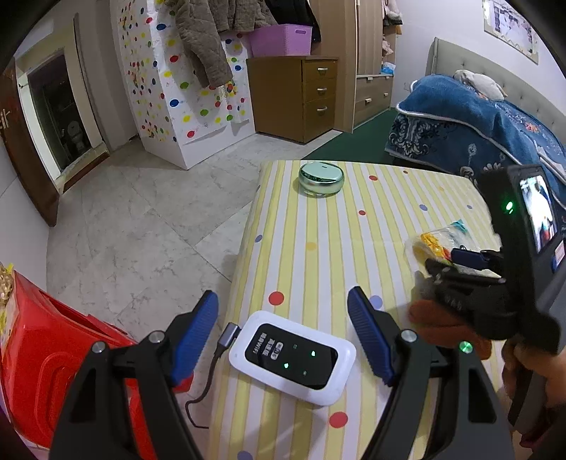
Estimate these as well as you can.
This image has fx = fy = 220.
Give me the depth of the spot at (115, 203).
43.7 inches
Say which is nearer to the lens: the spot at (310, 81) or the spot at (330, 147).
the spot at (310, 81)
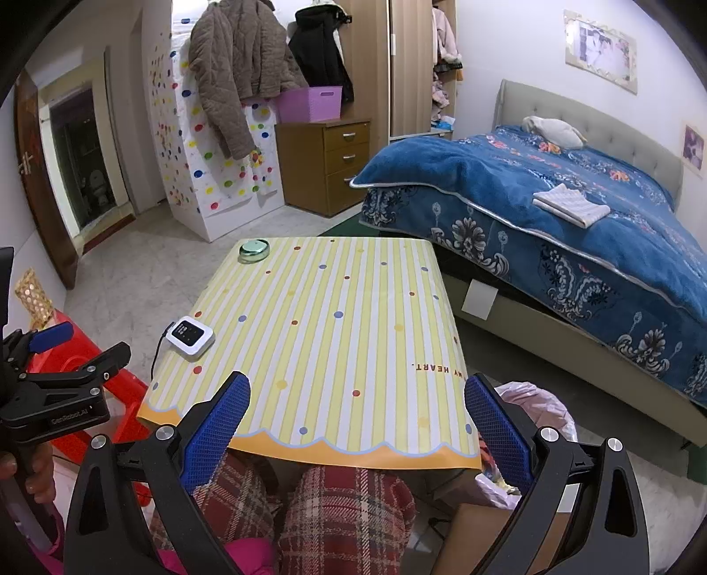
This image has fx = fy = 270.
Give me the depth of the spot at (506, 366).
32.1 inches
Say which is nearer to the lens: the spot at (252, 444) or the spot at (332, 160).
the spot at (252, 444)
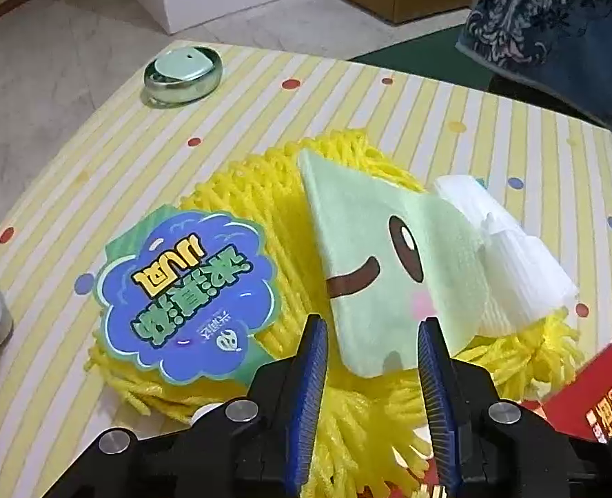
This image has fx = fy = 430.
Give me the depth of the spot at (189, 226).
5.8 inches
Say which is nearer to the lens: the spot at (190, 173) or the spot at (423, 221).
the spot at (423, 221)
